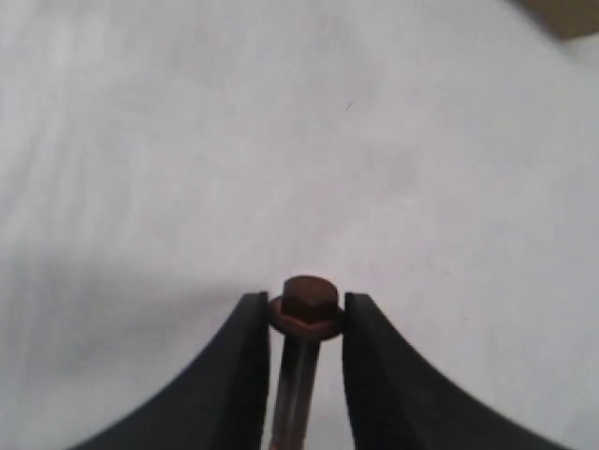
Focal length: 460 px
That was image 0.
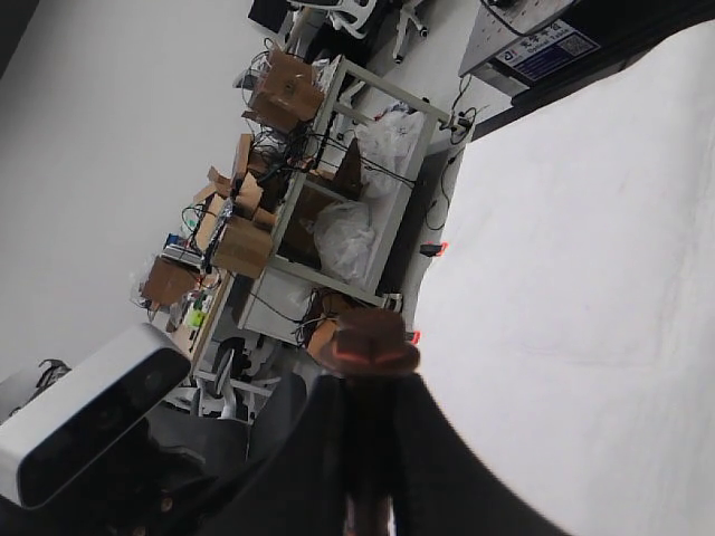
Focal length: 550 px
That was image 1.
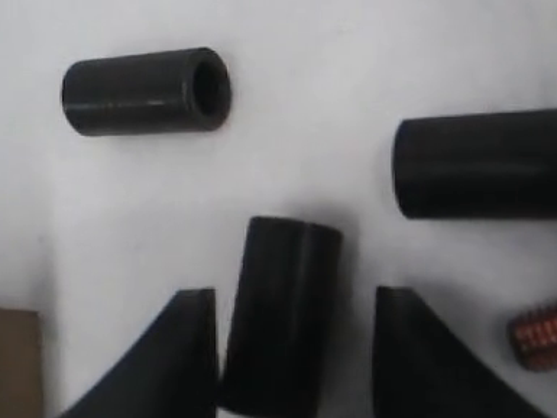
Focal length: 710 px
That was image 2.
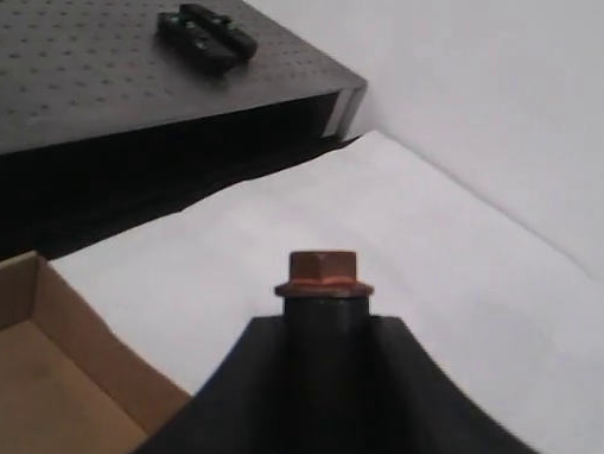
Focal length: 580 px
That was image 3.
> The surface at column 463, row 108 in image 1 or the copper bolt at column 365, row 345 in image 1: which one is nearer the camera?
the copper bolt at column 365, row 345 in image 1
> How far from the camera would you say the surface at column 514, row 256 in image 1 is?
606 millimeters
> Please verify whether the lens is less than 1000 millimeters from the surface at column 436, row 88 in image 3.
yes
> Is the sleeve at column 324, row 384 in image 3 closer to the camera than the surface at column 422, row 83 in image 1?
yes
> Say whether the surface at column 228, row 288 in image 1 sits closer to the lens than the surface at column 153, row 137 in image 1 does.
yes
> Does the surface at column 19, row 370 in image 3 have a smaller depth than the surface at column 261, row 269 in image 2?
no
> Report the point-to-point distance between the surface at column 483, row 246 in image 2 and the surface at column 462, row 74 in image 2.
33 millimeters
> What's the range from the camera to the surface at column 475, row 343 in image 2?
126 millimeters
